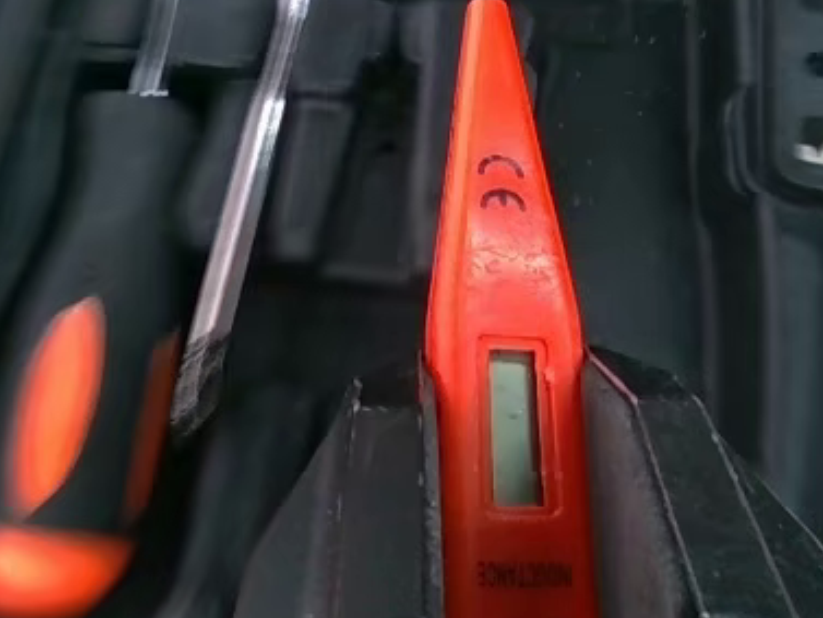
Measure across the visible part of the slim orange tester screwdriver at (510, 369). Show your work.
True span ≈ 1.6 cm
Endpoints: (429, 373), (582, 367)
Apparent span = √((582 - 429)² + (373 - 367)²) = 153 px
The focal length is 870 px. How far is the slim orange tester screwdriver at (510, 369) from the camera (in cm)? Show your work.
Distance from the camera = focal length · true span / apparent span = 870 · 1.6 / 153 = 9.1 cm
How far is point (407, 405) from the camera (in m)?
0.082
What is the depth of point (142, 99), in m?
0.147
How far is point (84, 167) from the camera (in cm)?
14.4
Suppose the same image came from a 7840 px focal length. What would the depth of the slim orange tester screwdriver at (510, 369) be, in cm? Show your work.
Distance from the camera = focal length · true span / apparent span = 7840 · 1.6 / 153 = 82.0 cm
